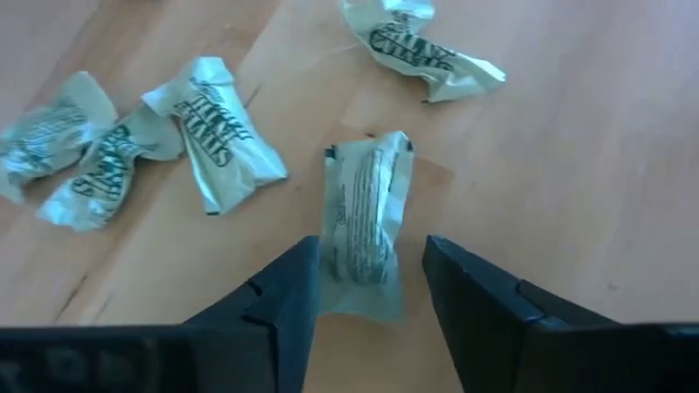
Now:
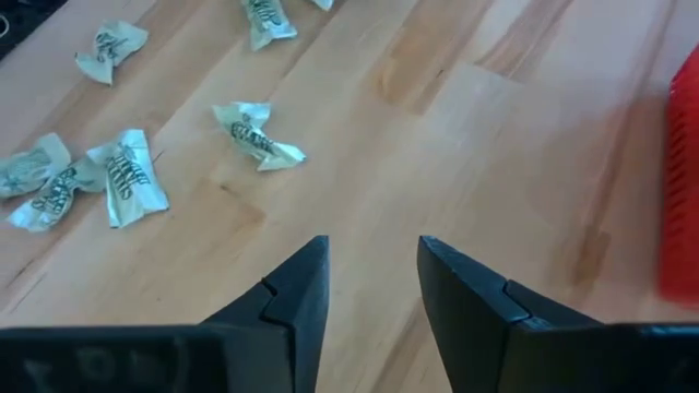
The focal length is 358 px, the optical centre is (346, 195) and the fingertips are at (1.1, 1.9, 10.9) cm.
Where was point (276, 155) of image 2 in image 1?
[461, 73]
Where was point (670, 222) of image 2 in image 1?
out of view
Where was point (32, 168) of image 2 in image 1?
[60, 131]
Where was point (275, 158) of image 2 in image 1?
[462, 79]
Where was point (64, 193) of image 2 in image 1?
[120, 166]
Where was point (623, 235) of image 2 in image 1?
out of view
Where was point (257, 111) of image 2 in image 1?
[416, 6]
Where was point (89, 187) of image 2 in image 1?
[154, 153]
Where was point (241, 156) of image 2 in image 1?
[392, 83]
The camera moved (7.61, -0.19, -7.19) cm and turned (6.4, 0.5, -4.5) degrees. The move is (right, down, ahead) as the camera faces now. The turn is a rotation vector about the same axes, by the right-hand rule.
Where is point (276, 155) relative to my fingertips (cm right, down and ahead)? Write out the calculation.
Match in image 1: (461, 73)
Lens distortion: small
With the camera's turn undone = (461, 73) rotated by (-6.4, -0.5, 4.5) degrees = (462, 125)
Shift in x = 462 - 276 = 186 px
Pixels from centre = 462 - 346 = 116 px
Depth = (focal length * move right - pixels from centre * move ahead) / shift = (358 * 7.61 - 116 * (-7.19)) / 186 = (2724.38 - (-834.04)) / 186 = 3558.42 / 186 = 19.1 cm
Right of the camera = (x - centre x) * depth / focal length = (276 - 346) * 19.1 / 358 = -3.7 cm
Down from the camera = (y - centre y) * depth / focal length = (155 - 195) * 19.1 / 358 = -2.1 cm
From the fingertips = (right, down, depth) - fingertips = (-3.7, -2.1, 19.1) - (1.1, 1.9, 10.9) = (-4.8, -4.0, 8.2) cm
Is that point where the fingertips would close? no
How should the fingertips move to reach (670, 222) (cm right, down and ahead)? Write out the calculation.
Match in image 1: out of view, so can't triangulate
Depth by eye ~ 16.3 cm
Right of the camera ~ 14.9 cm
Down from the camera ~ 1.3 cm
From the fingertips = (right, down, depth) - fingertips = (14.9, 1.3, 16.3) - (1.1, 1.9, 10.9) = (13.8, -0.6, 5.4) cm
Is that point where the fingertips would close? no
